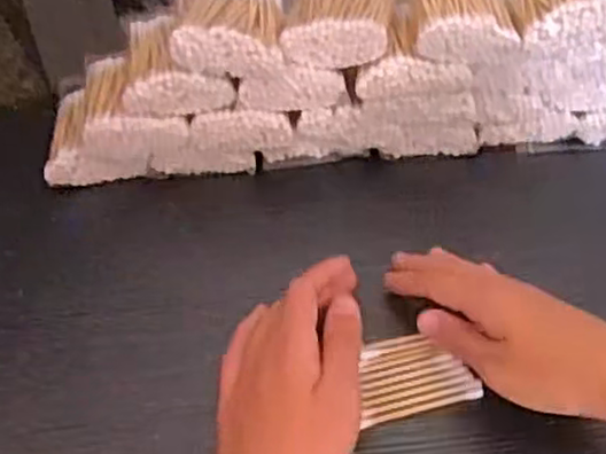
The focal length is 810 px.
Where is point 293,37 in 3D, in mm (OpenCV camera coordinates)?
(-5, -111, 471)

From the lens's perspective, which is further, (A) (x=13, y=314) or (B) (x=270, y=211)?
(B) (x=270, y=211)

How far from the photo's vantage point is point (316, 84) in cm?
49.1

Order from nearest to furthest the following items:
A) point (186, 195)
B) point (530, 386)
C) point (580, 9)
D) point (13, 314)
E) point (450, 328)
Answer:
point (530, 386)
point (450, 328)
point (580, 9)
point (13, 314)
point (186, 195)

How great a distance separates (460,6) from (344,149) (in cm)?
12.4

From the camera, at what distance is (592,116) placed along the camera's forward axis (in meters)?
0.521

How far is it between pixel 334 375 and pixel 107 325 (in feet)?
0.668

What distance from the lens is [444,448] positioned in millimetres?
398

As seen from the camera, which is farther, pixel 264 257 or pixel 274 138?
pixel 264 257

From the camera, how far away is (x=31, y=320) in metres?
0.502

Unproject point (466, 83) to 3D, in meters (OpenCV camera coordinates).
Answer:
(0.097, -0.085, 0.470)

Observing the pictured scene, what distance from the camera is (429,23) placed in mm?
447

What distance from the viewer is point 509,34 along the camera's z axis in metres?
0.452

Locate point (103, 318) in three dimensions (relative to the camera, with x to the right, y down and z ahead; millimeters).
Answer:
(-124, 57, 527)

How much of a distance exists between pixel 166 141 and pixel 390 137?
139mm

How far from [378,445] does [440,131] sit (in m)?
0.211

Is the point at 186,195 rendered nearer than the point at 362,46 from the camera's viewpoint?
No

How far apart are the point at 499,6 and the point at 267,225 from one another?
216 mm

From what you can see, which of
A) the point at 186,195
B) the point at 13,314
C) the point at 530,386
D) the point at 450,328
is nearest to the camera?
the point at 530,386

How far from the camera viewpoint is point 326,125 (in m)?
0.510

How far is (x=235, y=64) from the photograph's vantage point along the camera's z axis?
1.561 ft

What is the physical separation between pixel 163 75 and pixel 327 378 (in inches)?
8.32

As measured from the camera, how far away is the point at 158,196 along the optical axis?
21.70 inches
